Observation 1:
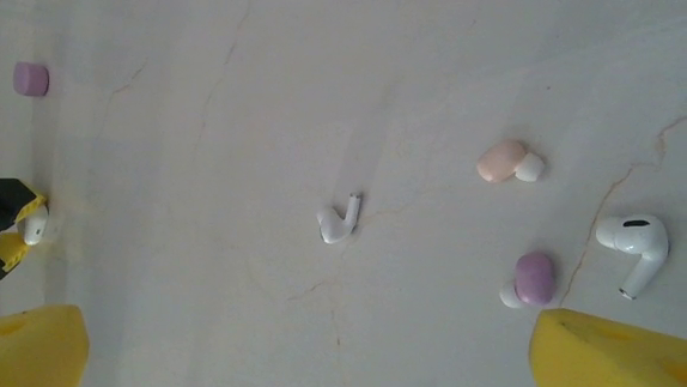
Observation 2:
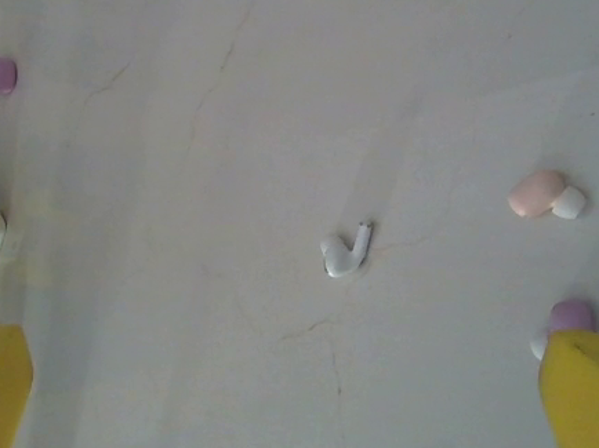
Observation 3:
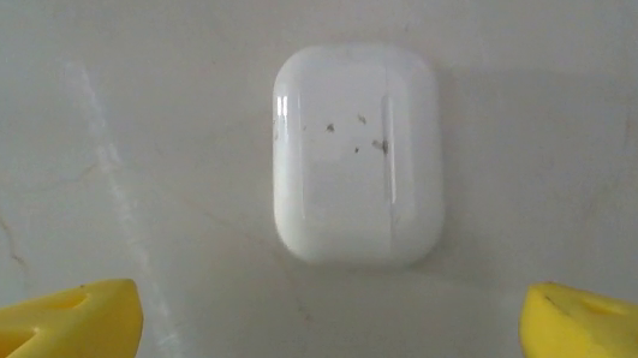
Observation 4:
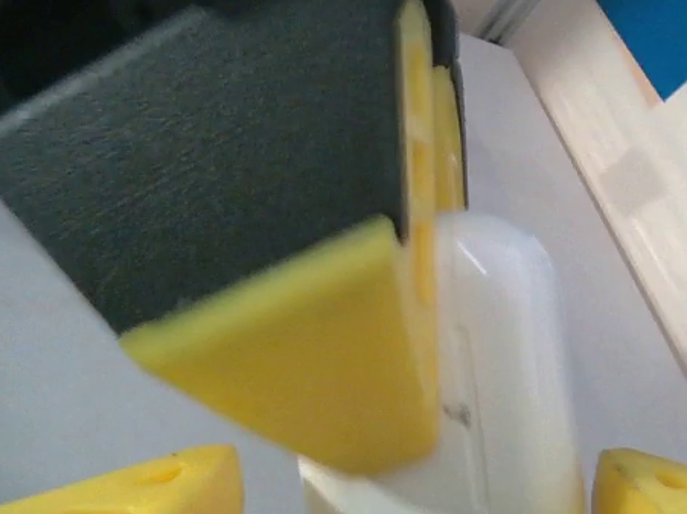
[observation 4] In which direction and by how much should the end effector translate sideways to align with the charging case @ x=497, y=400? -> right by 1.1 centimetres
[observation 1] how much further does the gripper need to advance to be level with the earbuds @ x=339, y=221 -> 16.0 centimetres
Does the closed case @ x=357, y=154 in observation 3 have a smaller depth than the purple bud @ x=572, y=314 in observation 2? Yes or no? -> yes
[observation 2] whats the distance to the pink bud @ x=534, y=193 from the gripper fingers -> 15.4 centimetres
